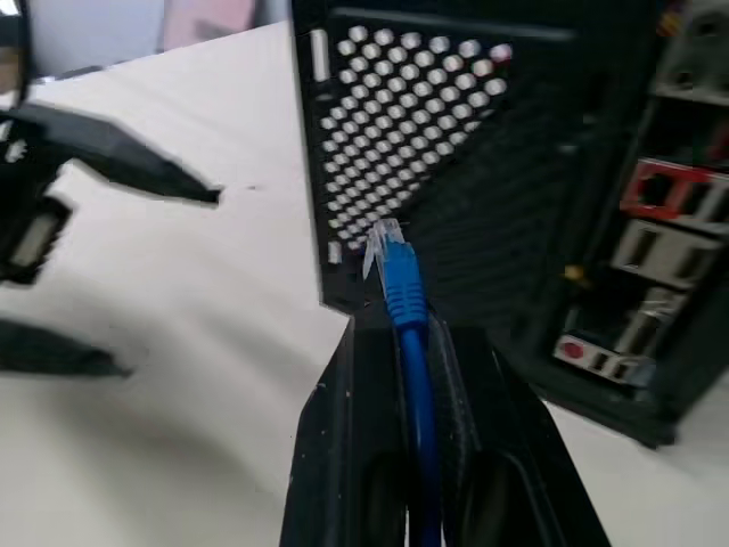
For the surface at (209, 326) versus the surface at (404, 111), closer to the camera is the surface at (404, 111).
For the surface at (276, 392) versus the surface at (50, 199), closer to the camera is the surface at (50, 199).
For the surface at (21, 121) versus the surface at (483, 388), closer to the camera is the surface at (483, 388).
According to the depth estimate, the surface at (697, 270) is 6 inches from the camera.
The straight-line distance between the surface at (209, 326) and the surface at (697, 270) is 9 inches.
